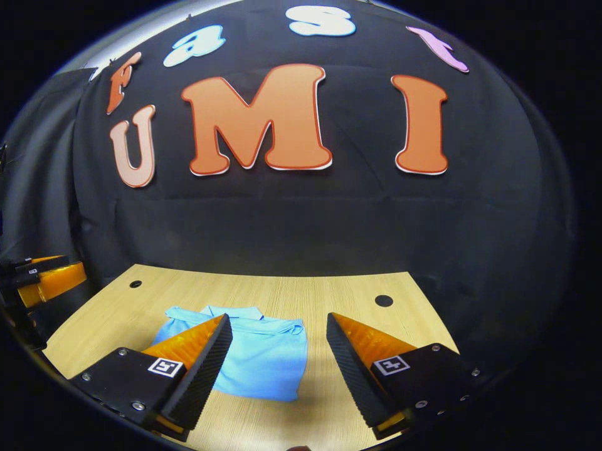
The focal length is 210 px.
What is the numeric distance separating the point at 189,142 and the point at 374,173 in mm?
461

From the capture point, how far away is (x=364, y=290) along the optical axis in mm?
528

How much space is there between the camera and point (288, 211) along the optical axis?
1.643ft

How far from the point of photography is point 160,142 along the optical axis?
417 mm

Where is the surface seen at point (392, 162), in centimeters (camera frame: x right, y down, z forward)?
(21.7, -16.6, 41.8)

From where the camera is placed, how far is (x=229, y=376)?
248mm

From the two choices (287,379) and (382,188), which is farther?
(382,188)

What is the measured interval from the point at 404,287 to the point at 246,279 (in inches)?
19.42

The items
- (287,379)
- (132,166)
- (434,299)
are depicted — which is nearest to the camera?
(287,379)

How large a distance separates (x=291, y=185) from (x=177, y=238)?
0.425 meters

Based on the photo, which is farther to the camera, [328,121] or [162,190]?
[162,190]

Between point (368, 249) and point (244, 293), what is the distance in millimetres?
381

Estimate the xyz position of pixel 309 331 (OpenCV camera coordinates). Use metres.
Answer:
(0.026, 0.263, 0.390)

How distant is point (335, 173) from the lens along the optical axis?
444mm

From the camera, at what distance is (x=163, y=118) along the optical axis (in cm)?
38.6

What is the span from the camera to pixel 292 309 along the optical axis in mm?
464

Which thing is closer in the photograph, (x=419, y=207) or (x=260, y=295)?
(x=419, y=207)

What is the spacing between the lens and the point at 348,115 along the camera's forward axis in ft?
1.227

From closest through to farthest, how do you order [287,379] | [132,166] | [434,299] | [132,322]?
[287,379] < [132,322] < [132,166] < [434,299]

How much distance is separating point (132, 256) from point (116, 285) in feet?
0.612

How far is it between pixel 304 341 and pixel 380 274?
0.355 meters

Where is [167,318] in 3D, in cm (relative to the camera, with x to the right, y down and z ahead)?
(-34.1, 27.7, 38.6)

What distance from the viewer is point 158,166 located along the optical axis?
45.0cm
